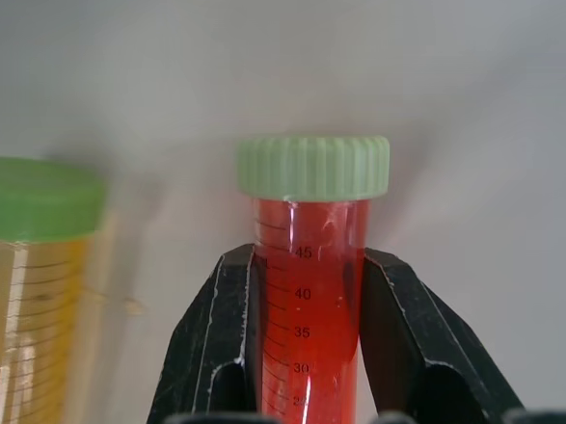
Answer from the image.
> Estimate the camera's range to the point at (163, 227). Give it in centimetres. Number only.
11.4
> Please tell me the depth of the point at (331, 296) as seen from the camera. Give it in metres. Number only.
0.084
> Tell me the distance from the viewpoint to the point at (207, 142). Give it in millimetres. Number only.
109
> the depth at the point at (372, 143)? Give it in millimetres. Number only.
80
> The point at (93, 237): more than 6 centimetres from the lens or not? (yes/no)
Yes.
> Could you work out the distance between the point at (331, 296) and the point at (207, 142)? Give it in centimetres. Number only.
5.6
